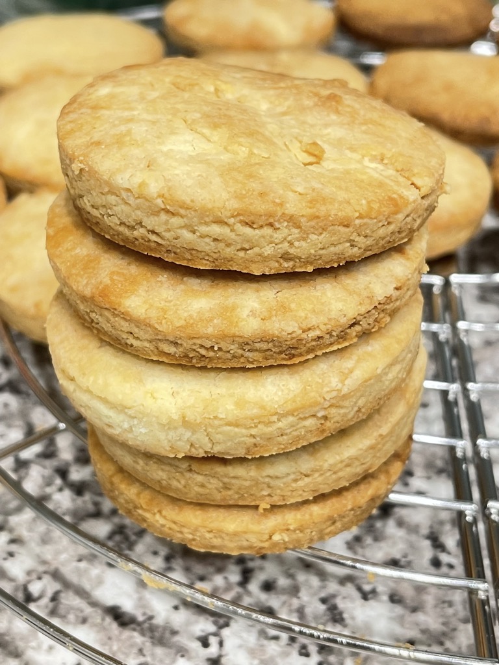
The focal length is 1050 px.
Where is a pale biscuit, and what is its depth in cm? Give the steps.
Position in the image: (244, 167)
Opposite edges: (60, 145), (438, 188)
Size in pixels = √((438 − 60)² + (188 − 145)²) = 380 px
True size ≈ 6.7 cm
Depth = focal length × true size / size in pixels = 1050 × 6.7 / 380 = 18.5 cm
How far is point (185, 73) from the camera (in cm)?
20.8
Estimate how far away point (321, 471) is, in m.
0.203
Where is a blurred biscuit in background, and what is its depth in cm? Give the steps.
Position in the image: (295, 64)
Opposite edges: (205, 54), (365, 76)
Size in pixels = √((365 − 205)² + (76 − 54)²) = 162 px
True size ≈ 5.3 cm
Depth = focal length × true size / size in pixels = 1050 × 5.3 / 162 = 34.4 cm
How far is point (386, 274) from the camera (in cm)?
19.3
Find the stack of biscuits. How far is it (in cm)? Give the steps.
Position in the image: (240, 297)
Opposite edges: (223, 64), (259, 553)
Size in pixels = √((259 − 223)² + (553 − 64)²) = 490 px
True size ≈ 8.9 cm
Depth = focal length × true size / size in pixels = 1050 × 8.9 / 490 = 19.1 cm
